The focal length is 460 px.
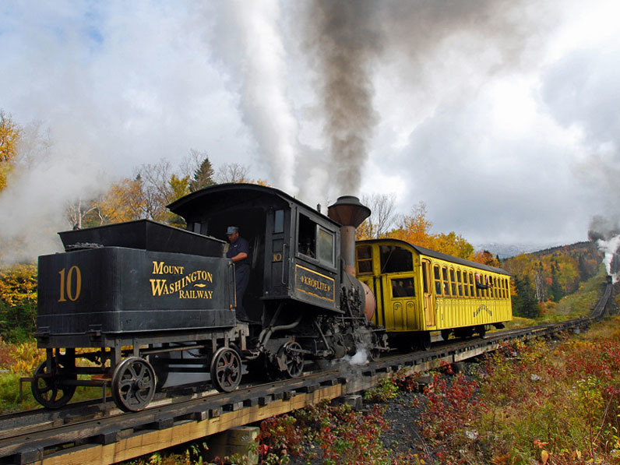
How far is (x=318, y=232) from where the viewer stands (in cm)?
820

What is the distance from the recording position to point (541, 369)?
10.3 metres

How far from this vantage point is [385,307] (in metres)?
12.2

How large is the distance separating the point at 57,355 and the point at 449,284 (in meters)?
10.8

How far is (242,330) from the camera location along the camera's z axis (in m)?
6.67

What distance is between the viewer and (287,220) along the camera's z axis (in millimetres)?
7259

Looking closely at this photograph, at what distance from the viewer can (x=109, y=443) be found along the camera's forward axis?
13.2 ft

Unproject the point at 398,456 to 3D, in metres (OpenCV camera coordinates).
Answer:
(1.18, 2.98, 6.14)

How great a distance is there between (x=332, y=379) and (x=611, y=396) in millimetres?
4126

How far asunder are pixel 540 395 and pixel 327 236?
15.6 ft

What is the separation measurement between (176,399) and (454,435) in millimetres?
4002

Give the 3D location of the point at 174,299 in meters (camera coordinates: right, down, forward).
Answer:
(-1.58, 0.78, 5.42)

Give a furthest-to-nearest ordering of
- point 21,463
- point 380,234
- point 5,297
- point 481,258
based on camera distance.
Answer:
point 481,258 > point 380,234 > point 5,297 > point 21,463

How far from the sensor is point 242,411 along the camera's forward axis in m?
5.52

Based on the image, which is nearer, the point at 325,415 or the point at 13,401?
the point at 325,415

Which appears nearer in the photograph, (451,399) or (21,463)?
(21,463)

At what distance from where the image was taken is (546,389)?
8656 mm

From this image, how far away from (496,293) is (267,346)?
551 inches

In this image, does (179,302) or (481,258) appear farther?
(481,258)

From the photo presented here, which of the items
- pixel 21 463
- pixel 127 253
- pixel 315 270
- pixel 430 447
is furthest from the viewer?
pixel 315 270

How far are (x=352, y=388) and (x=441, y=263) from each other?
20.2 feet

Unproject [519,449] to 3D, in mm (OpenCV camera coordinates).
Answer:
(2750, 2848, 6068)

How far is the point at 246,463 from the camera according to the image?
17.5 ft
